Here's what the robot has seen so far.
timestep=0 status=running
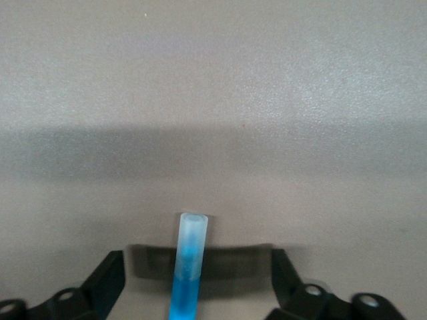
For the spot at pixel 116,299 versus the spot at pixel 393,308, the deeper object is the spot at pixel 116,299.
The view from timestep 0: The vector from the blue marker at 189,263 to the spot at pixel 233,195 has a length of 4.5 cm.
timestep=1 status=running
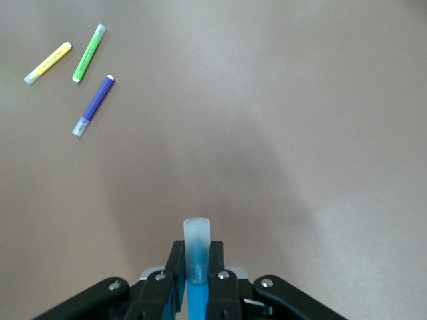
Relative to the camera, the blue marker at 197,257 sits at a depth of 14.1 cm.
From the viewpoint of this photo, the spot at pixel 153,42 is 49.4 cm away.
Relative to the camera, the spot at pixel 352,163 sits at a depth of 33.9 cm.
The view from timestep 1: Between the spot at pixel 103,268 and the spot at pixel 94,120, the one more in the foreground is the spot at pixel 103,268.
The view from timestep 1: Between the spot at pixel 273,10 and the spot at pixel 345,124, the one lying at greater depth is the spot at pixel 273,10.
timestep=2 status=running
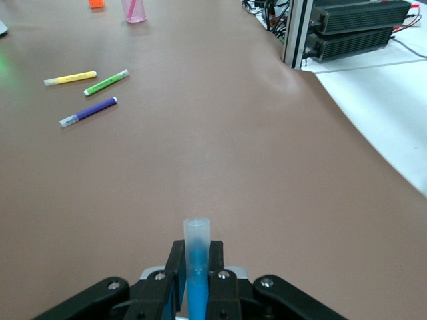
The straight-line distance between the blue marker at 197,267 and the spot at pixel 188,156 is 34.2 cm.
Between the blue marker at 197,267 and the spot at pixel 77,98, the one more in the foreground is the blue marker at 197,267.
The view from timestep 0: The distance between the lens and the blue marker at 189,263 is 14.2 cm.
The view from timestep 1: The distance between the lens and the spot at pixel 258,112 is 39.6 cm.
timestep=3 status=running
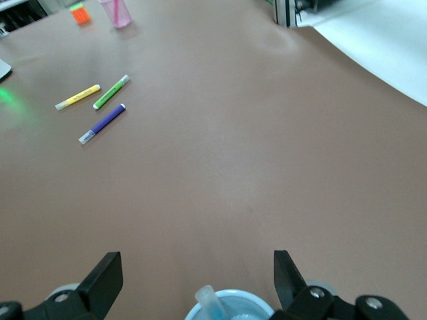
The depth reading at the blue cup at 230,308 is 24.4 cm.
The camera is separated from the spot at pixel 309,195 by 35.9 cm.
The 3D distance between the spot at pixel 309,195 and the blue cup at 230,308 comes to 18.8 cm.
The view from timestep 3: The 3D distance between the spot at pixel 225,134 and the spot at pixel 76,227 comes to 30.4 cm.
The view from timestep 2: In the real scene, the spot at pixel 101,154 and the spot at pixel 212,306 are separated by 45.2 cm, point to point.
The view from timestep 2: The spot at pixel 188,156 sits 47.3 cm from the camera.
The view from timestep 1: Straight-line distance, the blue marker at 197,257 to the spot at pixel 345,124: 30.2 cm.
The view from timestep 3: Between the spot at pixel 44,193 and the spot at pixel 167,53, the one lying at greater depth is the spot at pixel 167,53.
